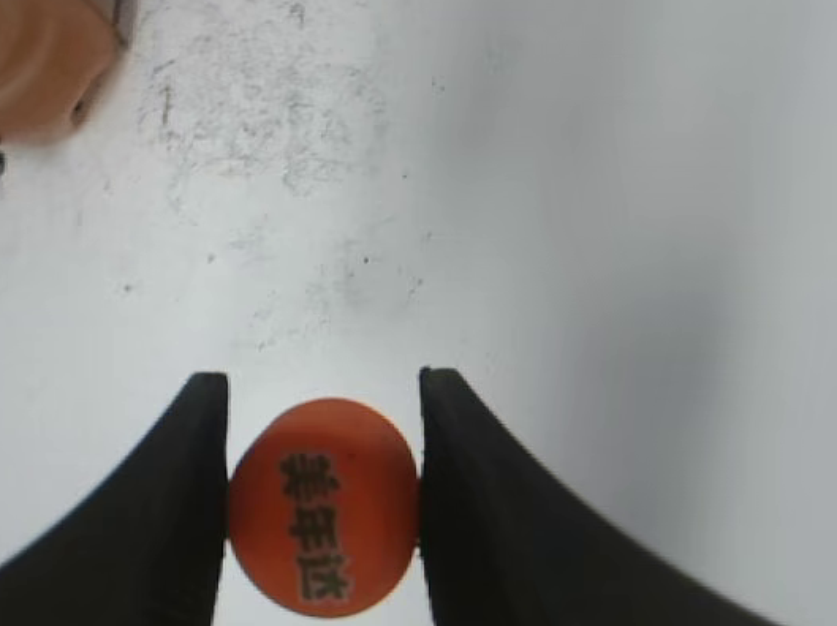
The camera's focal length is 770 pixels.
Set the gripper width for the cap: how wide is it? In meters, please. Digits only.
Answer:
0.027
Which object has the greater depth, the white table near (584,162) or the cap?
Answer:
white table
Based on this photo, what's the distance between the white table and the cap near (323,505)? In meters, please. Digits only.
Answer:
0.156
